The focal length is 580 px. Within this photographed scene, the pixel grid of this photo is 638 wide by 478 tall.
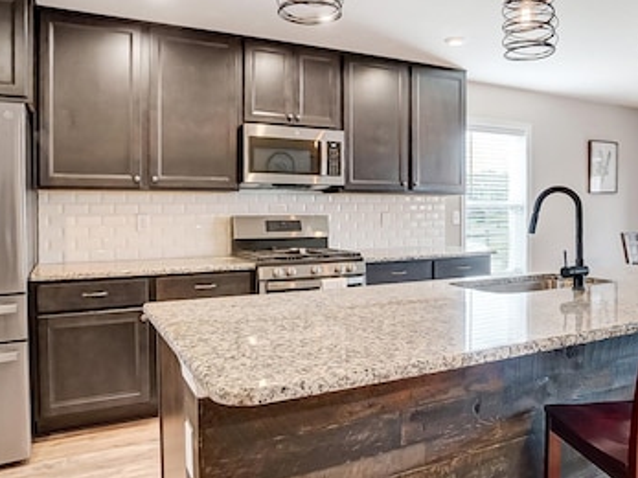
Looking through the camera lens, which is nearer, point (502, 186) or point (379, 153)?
point (379, 153)

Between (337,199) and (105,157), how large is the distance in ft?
5.61

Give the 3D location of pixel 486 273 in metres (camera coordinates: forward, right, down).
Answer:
(4.54, 1.34, 0.27)

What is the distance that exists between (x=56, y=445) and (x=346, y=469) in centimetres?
238

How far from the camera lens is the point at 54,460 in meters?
3.10

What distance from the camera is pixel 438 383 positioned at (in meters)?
1.58

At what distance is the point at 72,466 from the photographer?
9.91 feet

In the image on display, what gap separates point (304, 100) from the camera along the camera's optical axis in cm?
411

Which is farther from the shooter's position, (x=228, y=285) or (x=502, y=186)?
(x=502, y=186)

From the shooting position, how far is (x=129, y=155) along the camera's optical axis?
3672 mm

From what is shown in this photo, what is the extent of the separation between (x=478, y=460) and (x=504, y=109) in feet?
14.4

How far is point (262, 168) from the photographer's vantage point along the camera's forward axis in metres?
3.94

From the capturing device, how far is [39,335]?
3255 millimetres

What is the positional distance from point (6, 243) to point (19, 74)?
2.88 ft

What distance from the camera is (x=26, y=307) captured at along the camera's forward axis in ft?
10.0

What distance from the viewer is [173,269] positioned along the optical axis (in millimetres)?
3488

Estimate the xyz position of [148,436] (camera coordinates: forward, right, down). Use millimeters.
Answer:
(3335, -918, 1077)

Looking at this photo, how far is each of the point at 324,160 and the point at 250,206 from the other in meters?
0.65

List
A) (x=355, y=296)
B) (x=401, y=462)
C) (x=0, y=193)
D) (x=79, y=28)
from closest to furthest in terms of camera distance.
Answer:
1. (x=401, y=462)
2. (x=355, y=296)
3. (x=0, y=193)
4. (x=79, y=28)

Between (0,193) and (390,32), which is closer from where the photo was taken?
(0,193)

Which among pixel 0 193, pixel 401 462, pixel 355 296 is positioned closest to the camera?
pixel 401 462

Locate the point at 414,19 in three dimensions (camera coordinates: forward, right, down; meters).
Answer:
(3.51, 0.59, -1.35)

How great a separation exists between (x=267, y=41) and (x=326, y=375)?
3.28 m
